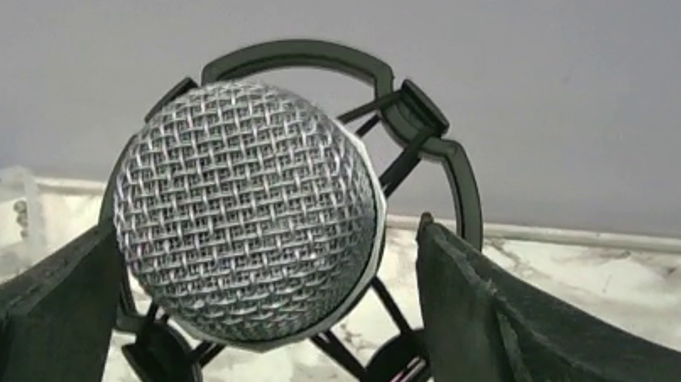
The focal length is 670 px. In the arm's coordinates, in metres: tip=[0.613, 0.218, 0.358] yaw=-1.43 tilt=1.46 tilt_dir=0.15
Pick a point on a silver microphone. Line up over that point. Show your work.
Silver microphone: at (250, 198)
Spot straight below the gripper: (268, 238)
Offset right in the image ≈ -0.002 m
Offset up in the image ≈ -0.004 m
Image right, in the arm's axes = (cos(yaw), sin(yaw)) = (cos(-1.43), sin(-1.43)) = (0.140, -0.990)
Image up, in the arm's axes = (-sin(yaw), cos(yaw)) = (0.990, 0.140)
Move = offset right × image right + offset up × image up = -0.002 × (0.140, -0.990) + (-0.004) × (0.990, 0.140) = (-0.004, 0.001) m
Target = tip + move = (0.613, 0.218) + (-0.004, 0.001) = (0.609, 0.219) m
Distance to move = √((-0.004)² + 0.001²) = 0.004 m
Lined up to begin with (within 0.02 m)? 0.004 < 0.02, so yes
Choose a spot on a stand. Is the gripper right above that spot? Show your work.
Stand: at (168, 365)
Spot straight below the gripper: (268, 238)
Offset right in the image ≈ -0.025 m
Offset up in the image ≈ -0.023 m
Image right, in the arm's axes = (cos(yaw), sin(yaw)) = (cos(-1.43), sin(-1.43)) = (0.140, -0.990)
Image up, in the arm's axes = (-sin(yaw), cos(yaw)) = (0.990, 0.140)
Move = offset right × image right + offset up × image up = -0.025 × (0.140, -0.990) + (-0.023) × (0.990, 0.140) = (-0.026, 0.022) m
Target = tip + move = (0.613, 0.218) + (-0.026, 0.022) = (0.587, 0.240) m
Distance to move = √((-0.026)² + 0.022²) = 0.034 m
Lined up (within 0.02 m)? 0.034 ≥ 0.02, so no
